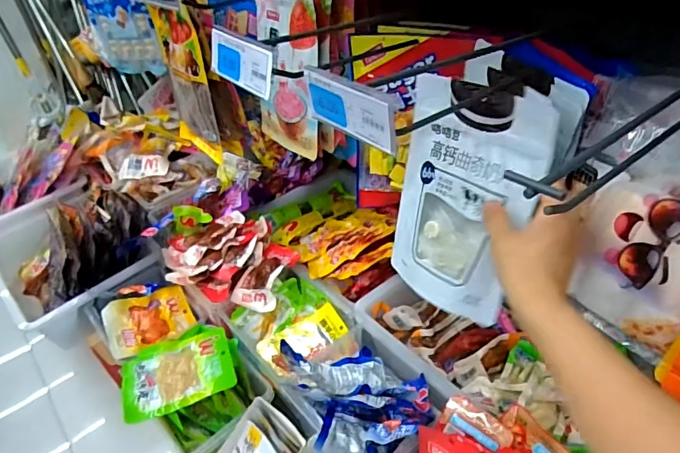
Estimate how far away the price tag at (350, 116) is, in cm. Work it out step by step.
Endpoints: (305, 68), (395, 154)
Physical size: about 9.1 cm
Apparent size = sqrt((395 - 305)^2 + (154 - 68)^2) = 124 px
Focal length: about 480 px
Distance = focal length * physical size / apparent size = 480 * 9.1 / 124 = 35.2 cm
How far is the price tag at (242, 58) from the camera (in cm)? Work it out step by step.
Endpoints: (212, 27), (268, 99)
Physical size: about 8.3 cm
Apparent size = sqrt((268 - 212)^2 + (99 - 27)^2) = 91 px
Distance = focal length * physical size / apparent size = 480 * 8.3 / 91 = 43.8 cm
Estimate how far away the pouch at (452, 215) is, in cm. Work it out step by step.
Endpoints: (520, 89), (488, 326)
Physical size: about 24.9 cm
Apparent size = sqrt((520 - 488)^2 + (326 - 89)^2) = 239 px
Distance = focal length * physical size / apparent size = 480 * 24.9 / 239 = 50.0 cm
